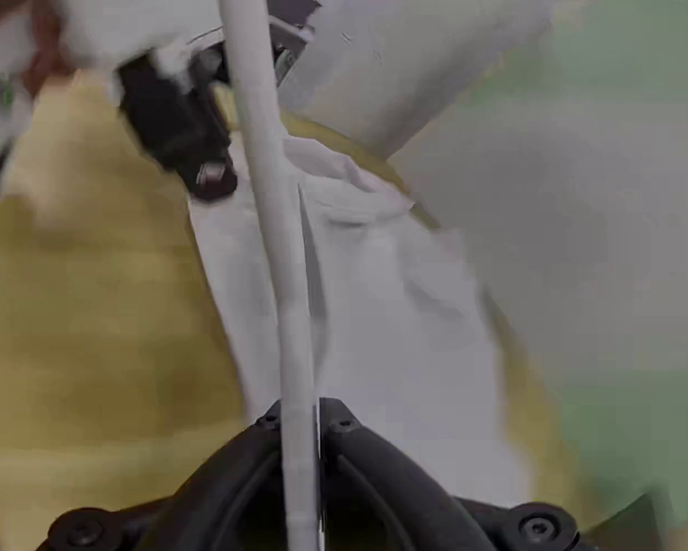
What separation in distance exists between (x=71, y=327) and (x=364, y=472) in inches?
7.49

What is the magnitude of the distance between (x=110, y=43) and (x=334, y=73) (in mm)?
560

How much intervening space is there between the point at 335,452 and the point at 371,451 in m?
0.011

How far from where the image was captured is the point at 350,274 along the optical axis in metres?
0.359

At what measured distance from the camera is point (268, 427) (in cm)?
8.7

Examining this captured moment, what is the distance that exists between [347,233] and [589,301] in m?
0.481

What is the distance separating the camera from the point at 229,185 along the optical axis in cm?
21.5

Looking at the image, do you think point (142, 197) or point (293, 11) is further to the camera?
point (293, 11)

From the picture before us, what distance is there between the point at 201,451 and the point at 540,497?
1.484 ft

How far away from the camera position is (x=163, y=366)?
0.581ft

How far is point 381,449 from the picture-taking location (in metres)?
0.077

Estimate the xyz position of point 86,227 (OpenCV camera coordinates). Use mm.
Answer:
(-194, -35, 183)

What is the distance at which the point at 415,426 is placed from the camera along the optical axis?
275 mm

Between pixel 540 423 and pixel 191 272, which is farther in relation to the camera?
pixel 540 423

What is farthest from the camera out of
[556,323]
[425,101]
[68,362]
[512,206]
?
[425,101]

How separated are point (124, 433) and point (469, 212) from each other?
676mm

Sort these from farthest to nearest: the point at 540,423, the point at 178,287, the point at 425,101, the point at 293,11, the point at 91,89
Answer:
the point at 293,11
the point at 425,101
the point at 540,423
the point at 91,89
the point at 178,287

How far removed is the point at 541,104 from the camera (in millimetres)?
533

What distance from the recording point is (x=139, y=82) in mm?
118

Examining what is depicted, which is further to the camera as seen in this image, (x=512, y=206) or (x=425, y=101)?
(x=425, y=101)

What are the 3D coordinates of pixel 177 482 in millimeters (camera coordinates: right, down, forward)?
(-93, 122, 140)

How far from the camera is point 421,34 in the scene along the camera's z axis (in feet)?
1.759

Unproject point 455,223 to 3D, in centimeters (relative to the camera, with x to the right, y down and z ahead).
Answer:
(24.4, -11.0, 65.6)
